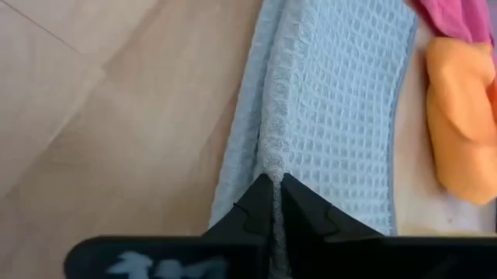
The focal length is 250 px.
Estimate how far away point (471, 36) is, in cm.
33.0
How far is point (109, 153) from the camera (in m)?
0.091
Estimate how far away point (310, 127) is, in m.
0.144
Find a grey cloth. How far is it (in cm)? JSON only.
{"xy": [340, 46], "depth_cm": 16.9}
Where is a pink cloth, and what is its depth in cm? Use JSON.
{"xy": [460, 16], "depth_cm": 30.9}
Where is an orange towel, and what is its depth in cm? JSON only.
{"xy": [461, 98], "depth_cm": 24.4}
